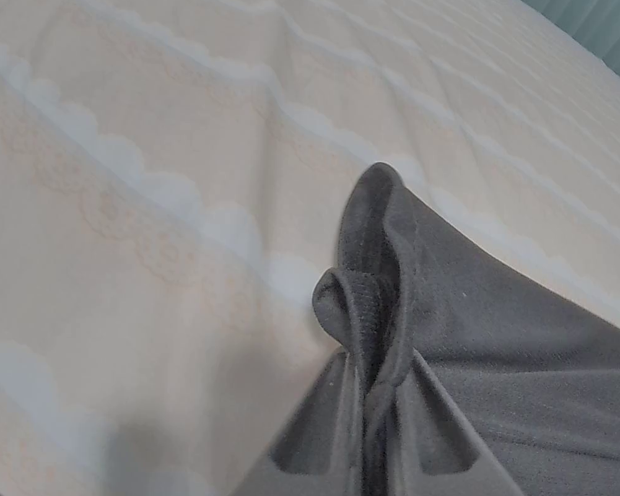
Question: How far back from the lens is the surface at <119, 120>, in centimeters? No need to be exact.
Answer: ~12 centimeters

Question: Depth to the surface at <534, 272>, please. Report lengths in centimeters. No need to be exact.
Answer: ~14 centimeters

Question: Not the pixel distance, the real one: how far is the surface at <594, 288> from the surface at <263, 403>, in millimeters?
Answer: ~190 millimeters

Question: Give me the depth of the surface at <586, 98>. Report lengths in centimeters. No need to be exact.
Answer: ~34 centimeters

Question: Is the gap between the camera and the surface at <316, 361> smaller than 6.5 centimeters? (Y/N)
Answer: N

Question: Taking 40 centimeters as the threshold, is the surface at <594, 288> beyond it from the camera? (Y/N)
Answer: N

